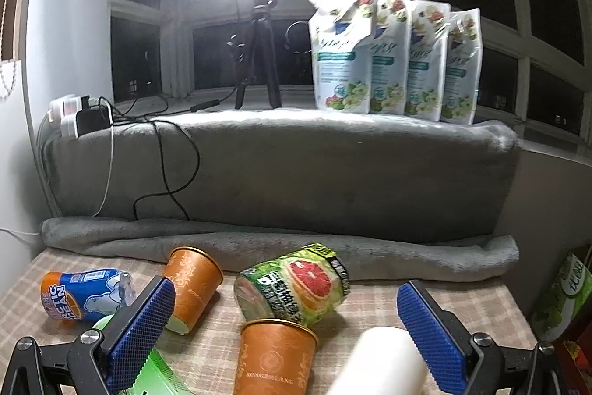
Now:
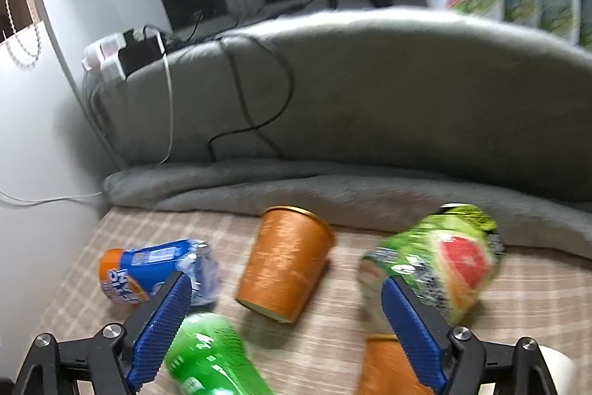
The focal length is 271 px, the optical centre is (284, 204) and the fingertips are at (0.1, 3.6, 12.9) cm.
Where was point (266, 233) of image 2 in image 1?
[171, 264]
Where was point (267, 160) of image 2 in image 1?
[176, 220]
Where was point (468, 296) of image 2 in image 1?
[316, 302]
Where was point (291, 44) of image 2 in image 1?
[201, 133]
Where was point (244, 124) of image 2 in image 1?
[162, 189]
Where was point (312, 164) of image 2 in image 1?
[209, 224]
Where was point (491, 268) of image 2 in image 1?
[334, 282]
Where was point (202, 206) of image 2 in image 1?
[124, 254]
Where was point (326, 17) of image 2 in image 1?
[229, 115]
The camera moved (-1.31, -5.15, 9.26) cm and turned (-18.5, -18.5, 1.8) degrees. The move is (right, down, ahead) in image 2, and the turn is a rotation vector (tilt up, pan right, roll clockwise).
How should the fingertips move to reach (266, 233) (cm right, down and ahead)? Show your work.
Match in image 1: (171, 264)
Lens distortion: too large to triangulate
Depth ~ 22.5 cm
Right of the camera = (x - centre x) * depth / focal length = (266 - 284) * 22.5 / 271 = -1.5 cm
Down from the camera = (y - centre y) * depth / focal length = (233 - 204) * 22.5 / 271 = 2.4 cm
From the fingertips = (right, down, depth) - fingertips = (-1.5, 2.4, 22.5) - (0.1, 3.6, 12.9) = (-1.6, -1.2, 9.6) cm
Between the fingers? no
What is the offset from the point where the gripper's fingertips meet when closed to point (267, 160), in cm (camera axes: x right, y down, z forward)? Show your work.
Match in image 1: (176, 220)
Lens distortion: too large to triangulate
Depth ~ 31.5 cm
Right of the camera = (x - centre x) * depth / focal length = (267 - 284) * 31.5 / 271 = -2.0 cm
Down from the camera = (y - centre y) * depth / focal length = (160 - 204) * 31.5 / 271 = -5.1 cm
From the fingertips = (right, down, depth) - fingertips = (-2.0, -5.1, 31.5) - (0.1, 3.6, 12.9) = (-2.1, -8.7, 18.6) cm
Between the fingers? no
